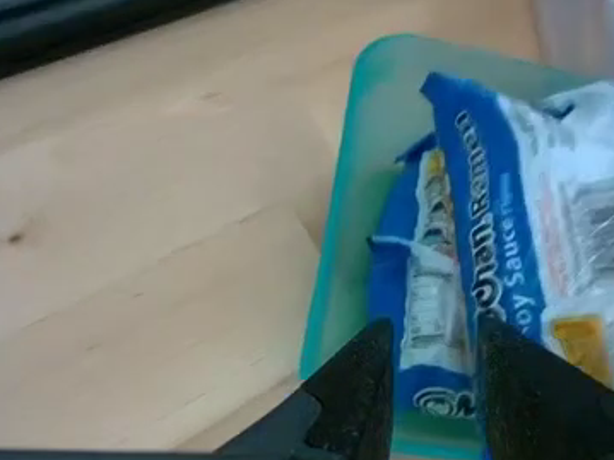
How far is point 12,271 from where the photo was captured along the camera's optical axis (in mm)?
208

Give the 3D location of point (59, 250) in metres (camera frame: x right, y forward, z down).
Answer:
(-0.088, 0.212, 0.007)

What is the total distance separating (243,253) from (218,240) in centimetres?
1.1

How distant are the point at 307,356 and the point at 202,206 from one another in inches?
2.80

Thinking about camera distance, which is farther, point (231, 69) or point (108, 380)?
point (231, 69)

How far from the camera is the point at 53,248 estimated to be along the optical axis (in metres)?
0.212

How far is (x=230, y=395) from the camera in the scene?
195mm

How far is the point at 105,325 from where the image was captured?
0.202m

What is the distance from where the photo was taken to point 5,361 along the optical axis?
196 millimetres

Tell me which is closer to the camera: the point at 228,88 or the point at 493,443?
the point at 493,443

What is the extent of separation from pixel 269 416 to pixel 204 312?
14.1cm

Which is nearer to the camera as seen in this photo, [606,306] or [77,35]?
[606,306]

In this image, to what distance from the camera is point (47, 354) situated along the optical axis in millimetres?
198

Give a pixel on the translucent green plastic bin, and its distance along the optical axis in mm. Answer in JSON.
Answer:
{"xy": [334, 272], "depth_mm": 206}

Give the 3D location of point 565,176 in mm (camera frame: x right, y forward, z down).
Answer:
(66, 135, -14)

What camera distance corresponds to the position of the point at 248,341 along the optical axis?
20.2 cm

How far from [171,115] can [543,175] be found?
6.13 inches

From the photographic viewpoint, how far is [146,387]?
0.639 feet
